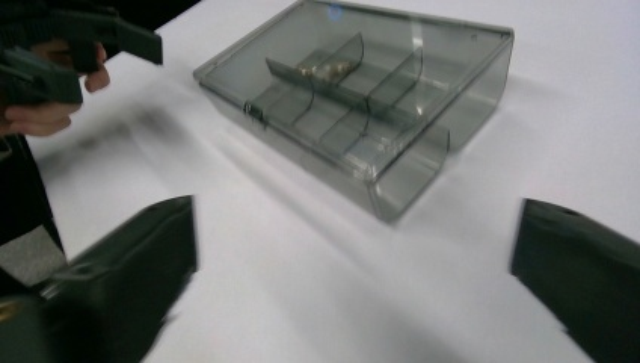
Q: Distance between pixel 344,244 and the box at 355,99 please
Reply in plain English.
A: Close to 10.1 cm.
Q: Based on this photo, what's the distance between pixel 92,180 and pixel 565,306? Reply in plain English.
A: I'd say 35.0 cm.
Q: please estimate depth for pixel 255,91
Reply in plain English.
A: Around 29.3 cm.
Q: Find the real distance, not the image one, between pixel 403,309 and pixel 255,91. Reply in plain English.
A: ~21.9 cm
